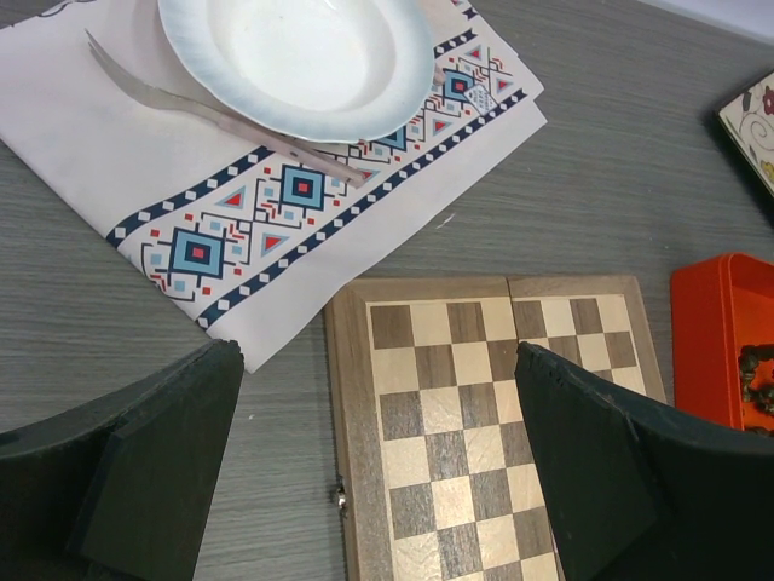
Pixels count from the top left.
With respect to the image's vertical axis, is the orange bin at (723, 293) displaced down or up from the board at (439, 475)? Answer: Up
Going by the photo, to move the board at (439, 475) to where the orange bin at (723, 293) is, would you go right or left? Answer: Right
i'm wondering: would 28 cm forward leave the fingertips short of the orange bin at (723, 293)? Return a boolean. Answer: False
Would the gripper fingertips undershoot the board at (439, 475) given a forward move of 1.2 cm? Return a boolean. Answer: True
